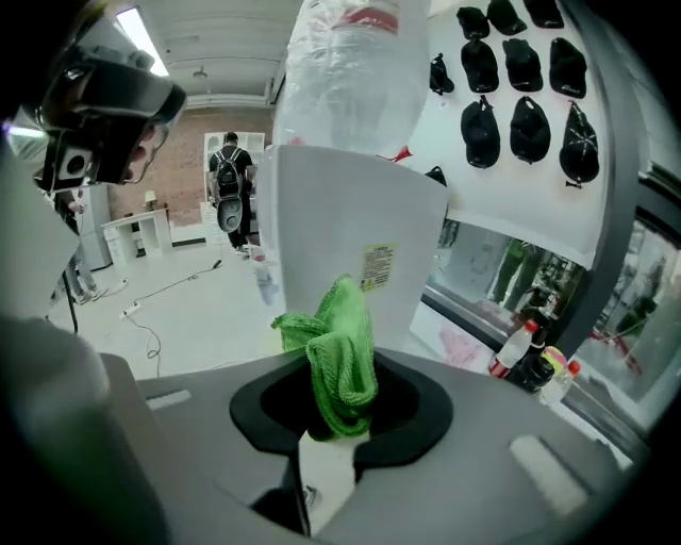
Of the point at (x=441, y=283) and the cloth at (x=338, y=358), the one in front from the camera's view is the cloth at (x=338, y=358).
Measured from the camera, the point at (x=359, y=162) is 0.132 meters away.
The distance from the cloth at (x=338, y=358) to the point at (x=441, y=283) is 0.834 meters.
The estimated depth of the point at (x=378, y=121) from the camera is 0.168 meters.
The point at (x=282, y=150) appears at a camera distance of 0.099 meters.
